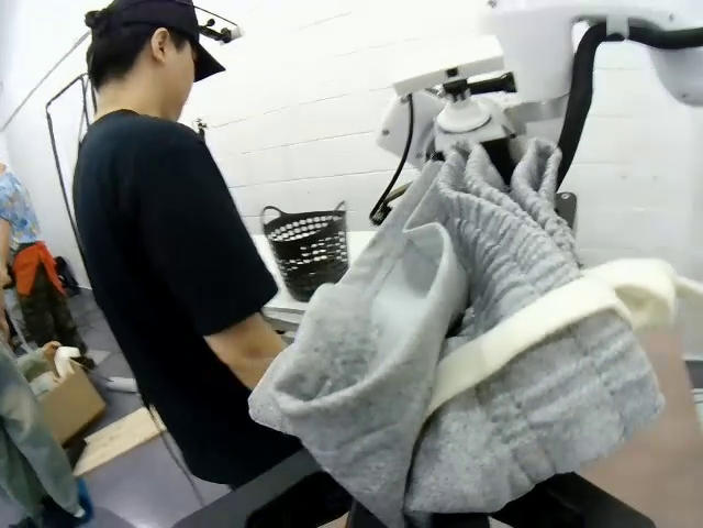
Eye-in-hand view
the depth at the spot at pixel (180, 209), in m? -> 0.386 meters
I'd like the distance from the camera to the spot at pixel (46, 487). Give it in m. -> 1.256 meters
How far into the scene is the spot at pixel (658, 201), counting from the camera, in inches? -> 52.4 inches
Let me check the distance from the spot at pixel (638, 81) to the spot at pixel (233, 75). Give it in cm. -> 196.7 centimeters
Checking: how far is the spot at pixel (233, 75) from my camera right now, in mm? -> 1918 millimeters
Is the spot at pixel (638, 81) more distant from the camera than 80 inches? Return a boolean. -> false
